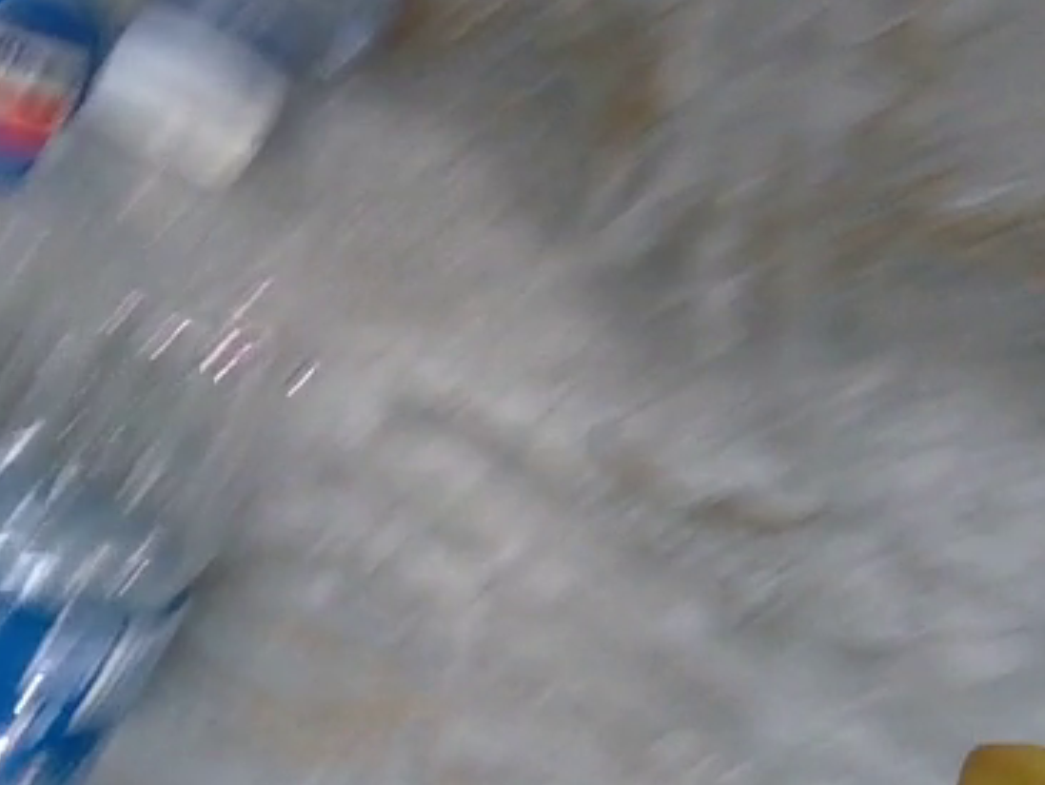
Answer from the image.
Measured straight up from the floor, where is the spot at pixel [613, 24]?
0.0 cm

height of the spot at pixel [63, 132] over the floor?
2.5 cm

